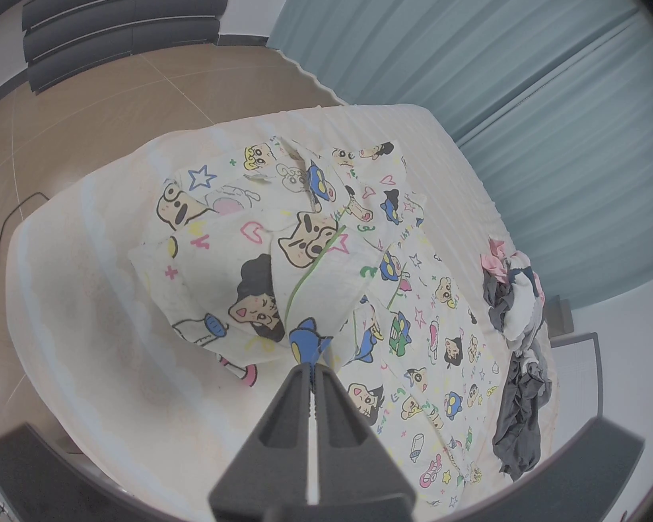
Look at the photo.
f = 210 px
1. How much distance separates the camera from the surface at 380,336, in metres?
It's 0.201 metres away.
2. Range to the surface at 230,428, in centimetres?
Approximately 11.2 centimetres.
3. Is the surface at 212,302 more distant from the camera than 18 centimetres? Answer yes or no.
no
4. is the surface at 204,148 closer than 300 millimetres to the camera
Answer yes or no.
yes
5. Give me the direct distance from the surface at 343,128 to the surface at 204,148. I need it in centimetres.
Approximately 26.3 centimetres.
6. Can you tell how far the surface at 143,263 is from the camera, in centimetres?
The depth is 10.3 centimetres.
